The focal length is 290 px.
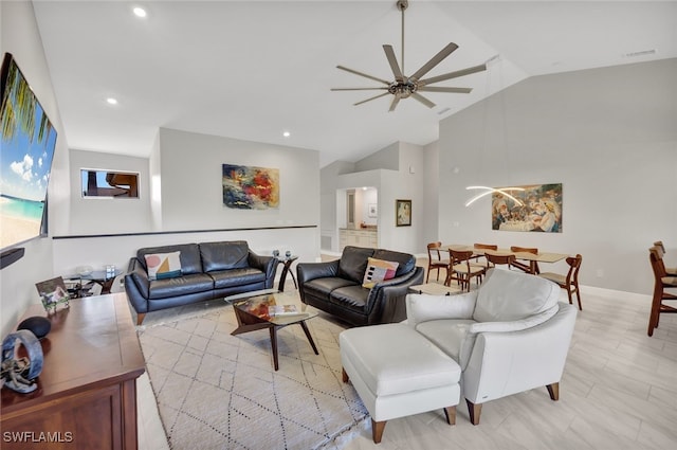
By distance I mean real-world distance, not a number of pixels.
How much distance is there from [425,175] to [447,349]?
7482mm

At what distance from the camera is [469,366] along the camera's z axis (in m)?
1.86

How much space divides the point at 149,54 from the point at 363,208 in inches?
279

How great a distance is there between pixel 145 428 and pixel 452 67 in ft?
19.2

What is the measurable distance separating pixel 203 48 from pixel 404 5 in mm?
2384

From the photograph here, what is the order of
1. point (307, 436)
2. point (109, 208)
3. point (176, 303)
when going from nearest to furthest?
point (307, 436)
point (176, 303)
point (109, 208)

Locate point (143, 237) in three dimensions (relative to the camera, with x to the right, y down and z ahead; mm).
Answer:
(-2927, 190, 4340)

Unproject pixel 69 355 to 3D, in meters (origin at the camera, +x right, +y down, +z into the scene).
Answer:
(-1.21, 0.59, 1.31)

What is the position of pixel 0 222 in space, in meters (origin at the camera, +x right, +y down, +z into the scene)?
(-1.57, -0.01, 1.34)

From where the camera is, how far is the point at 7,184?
1.39 m

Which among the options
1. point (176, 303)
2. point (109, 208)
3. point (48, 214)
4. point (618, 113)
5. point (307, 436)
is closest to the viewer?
point (307, 436)

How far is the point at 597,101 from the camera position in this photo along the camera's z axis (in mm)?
4855

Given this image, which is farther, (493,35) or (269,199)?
(269,199)

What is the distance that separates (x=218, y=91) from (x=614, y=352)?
5727 millimetres

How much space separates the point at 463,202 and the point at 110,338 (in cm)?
665

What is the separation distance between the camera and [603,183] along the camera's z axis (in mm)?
4859

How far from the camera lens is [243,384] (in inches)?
90.5

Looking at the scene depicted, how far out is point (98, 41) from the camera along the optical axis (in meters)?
3.02

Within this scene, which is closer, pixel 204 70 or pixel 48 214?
pixel 48 214

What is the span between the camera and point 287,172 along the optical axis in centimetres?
670

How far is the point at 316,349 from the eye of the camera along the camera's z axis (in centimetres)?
281

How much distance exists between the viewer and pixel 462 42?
4320mm

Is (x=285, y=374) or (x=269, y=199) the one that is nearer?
(x=285, y=374)
